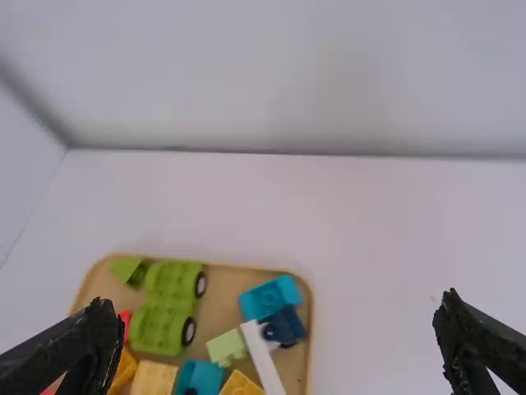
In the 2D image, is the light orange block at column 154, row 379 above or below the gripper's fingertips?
below
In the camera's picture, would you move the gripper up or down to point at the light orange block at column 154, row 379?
down
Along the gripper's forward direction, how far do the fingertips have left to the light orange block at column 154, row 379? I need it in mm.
124
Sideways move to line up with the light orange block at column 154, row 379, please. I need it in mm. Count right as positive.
-110
